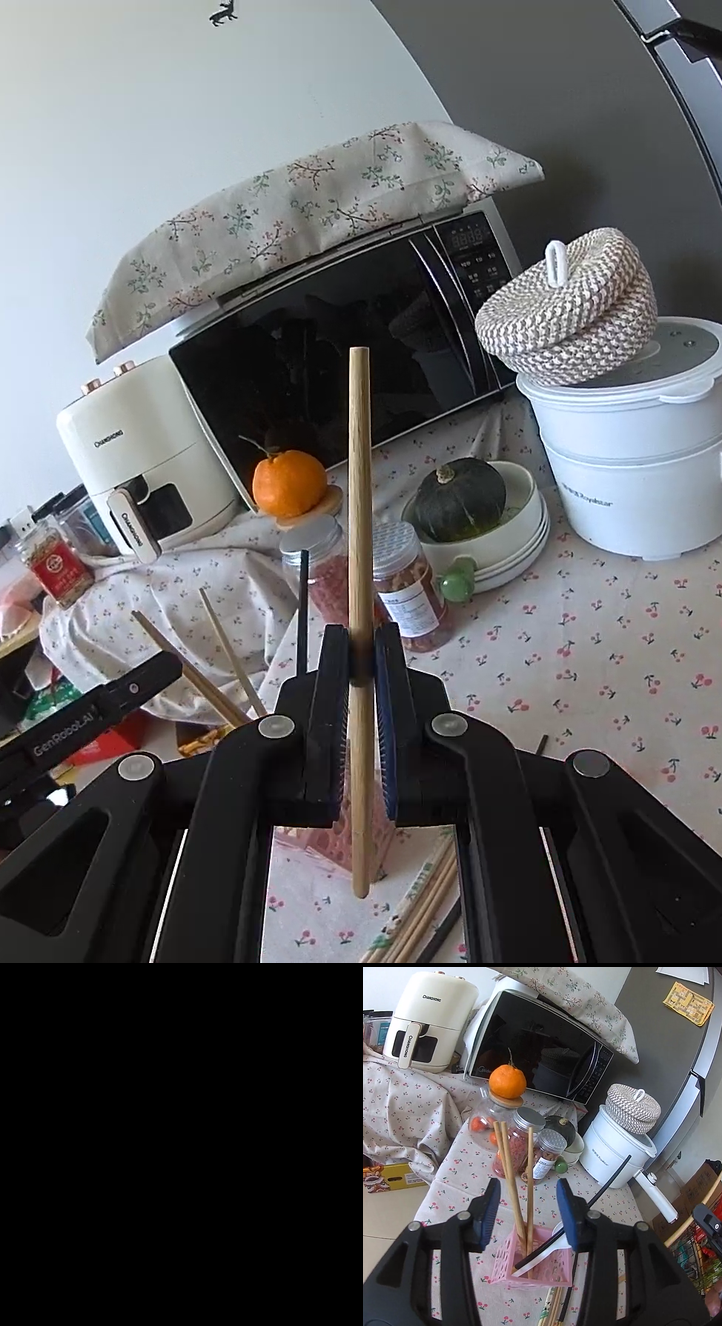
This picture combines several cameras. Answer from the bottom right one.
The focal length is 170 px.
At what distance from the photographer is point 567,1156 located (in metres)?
0.408

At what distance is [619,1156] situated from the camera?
0.427m

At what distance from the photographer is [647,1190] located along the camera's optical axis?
0.433m

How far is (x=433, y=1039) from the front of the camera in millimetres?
308

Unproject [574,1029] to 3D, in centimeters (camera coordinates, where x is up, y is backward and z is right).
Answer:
(33.9, -40.6, 10.2)

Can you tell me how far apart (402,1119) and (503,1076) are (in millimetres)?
324

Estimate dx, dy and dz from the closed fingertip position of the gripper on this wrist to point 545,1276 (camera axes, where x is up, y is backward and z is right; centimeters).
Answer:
(-14.5, -4.9, 2.0)

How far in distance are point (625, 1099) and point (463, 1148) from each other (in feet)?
1.309

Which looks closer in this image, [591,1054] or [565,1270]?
[565,1270]

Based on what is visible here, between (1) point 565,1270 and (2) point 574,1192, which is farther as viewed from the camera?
(2) point 574,1192

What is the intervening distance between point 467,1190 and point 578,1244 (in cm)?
26.8

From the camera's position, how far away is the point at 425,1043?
299 millimetres

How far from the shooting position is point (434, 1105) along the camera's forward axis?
37.4cm

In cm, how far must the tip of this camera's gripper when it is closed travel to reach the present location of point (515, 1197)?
3.4

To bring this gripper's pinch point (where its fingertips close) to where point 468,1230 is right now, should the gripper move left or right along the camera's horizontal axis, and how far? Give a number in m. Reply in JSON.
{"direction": "left", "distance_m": 0.022}

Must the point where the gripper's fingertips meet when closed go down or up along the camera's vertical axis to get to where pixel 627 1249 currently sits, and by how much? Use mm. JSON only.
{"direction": "down", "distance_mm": 22}

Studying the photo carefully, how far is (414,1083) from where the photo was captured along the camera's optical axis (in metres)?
0.328

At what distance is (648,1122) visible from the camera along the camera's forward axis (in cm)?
38.9

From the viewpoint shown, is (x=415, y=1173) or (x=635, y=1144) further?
(x=415, y=1173)

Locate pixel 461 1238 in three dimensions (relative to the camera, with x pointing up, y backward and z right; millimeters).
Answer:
(-40, -59, -33)

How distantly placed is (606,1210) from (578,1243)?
0.410m

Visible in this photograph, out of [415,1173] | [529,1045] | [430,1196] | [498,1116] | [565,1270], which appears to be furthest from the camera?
[415,1173]

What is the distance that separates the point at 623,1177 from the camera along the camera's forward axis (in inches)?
18.21

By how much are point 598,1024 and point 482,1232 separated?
0.563 meters

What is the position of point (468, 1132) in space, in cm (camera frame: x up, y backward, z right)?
(3.5, -40.4, -18.8)

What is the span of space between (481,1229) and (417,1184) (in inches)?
24.15

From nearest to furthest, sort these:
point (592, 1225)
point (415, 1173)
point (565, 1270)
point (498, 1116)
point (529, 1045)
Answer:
1. point (592, 1225)
2. point (565, 1270)
3. point (498, 1116)
4. point (529, 1045)
5. point (415, 1173)
